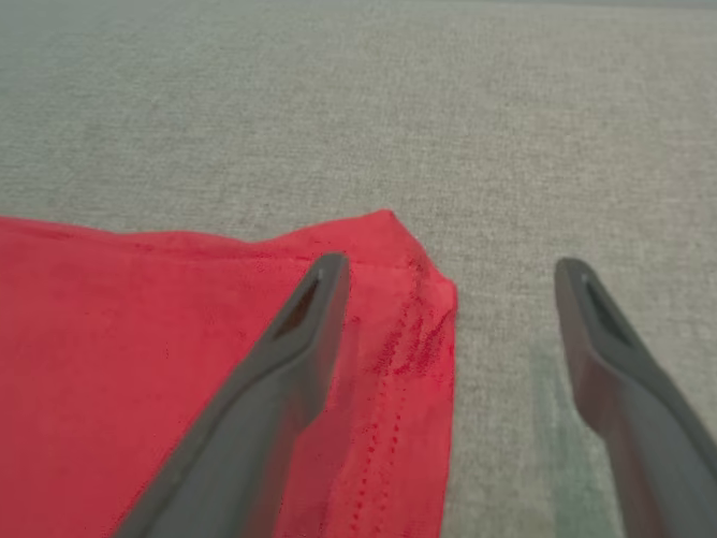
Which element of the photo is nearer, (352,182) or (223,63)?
(352,182)

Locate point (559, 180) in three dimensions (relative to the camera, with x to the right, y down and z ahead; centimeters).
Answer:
(6.4, -2.8, 15.8)

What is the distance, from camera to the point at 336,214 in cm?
16.0

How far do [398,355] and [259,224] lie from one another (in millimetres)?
63

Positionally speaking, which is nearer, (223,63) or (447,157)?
(447,157)

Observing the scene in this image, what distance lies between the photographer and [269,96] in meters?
0.206

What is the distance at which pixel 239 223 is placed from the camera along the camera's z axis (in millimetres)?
164

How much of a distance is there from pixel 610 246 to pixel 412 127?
81 mm

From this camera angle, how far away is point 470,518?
0.107m

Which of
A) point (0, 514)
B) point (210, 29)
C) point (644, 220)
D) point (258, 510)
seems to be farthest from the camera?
point (210, 29)

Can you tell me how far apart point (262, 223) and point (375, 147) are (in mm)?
46

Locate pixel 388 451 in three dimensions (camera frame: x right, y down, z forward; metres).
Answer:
(0.006, 0.039, 0.115)

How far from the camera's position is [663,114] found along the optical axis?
0.173 meters

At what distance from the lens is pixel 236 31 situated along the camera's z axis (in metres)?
0.249

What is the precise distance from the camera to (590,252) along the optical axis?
0.140 meters

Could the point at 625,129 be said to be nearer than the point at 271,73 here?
Yes

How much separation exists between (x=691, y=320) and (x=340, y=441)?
9.2 centimetres

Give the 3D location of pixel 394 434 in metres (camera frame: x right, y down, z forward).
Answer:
(0.008, 0.036, 0.117)

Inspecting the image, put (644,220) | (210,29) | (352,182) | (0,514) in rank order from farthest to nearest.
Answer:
(210,29) > (352,182) > (644,220) > (0,514)

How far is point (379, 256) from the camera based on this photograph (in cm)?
14.0

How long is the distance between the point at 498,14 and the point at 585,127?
99 mm

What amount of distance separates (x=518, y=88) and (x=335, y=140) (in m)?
0.074

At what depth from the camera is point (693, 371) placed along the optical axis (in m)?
0.115
